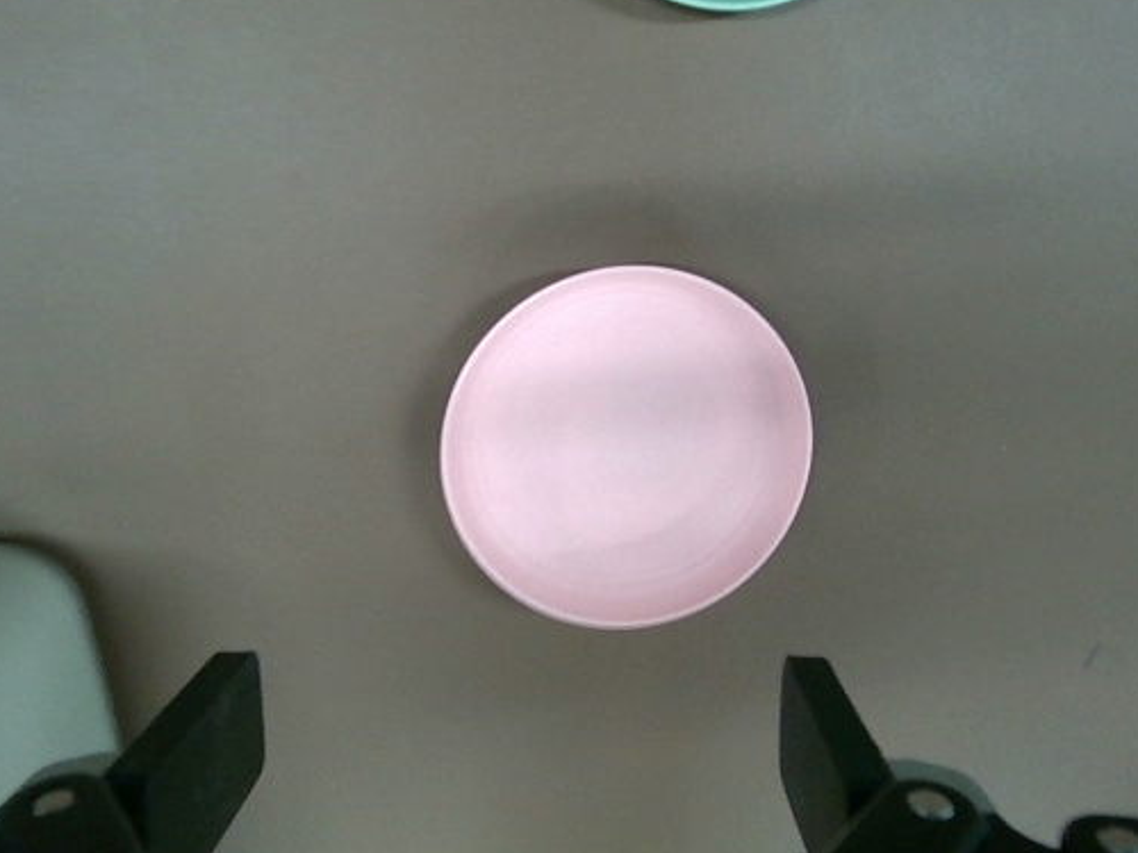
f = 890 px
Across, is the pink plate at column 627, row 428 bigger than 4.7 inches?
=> Yep.
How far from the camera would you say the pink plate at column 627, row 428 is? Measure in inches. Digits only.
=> 19.3
